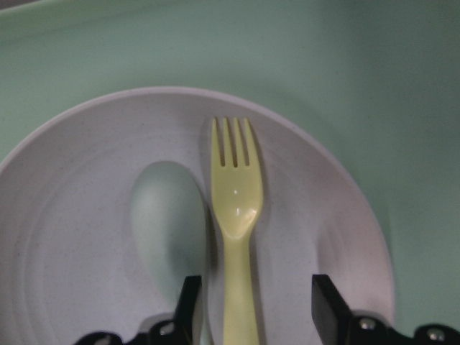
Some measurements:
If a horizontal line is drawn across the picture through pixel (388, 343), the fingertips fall above it.
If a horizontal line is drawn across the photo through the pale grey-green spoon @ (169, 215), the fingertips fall below it.
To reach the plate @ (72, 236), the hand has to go left.
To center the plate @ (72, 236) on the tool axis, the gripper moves 9.2 cm to the left and 2.5 cm up.
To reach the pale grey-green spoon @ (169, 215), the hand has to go left.
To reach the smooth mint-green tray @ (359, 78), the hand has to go right.
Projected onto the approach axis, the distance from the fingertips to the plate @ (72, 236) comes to 0.9 cm.
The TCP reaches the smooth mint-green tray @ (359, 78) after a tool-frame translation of 5.1 cm to the right, 10.4 cm up and 1.6 cm forward.
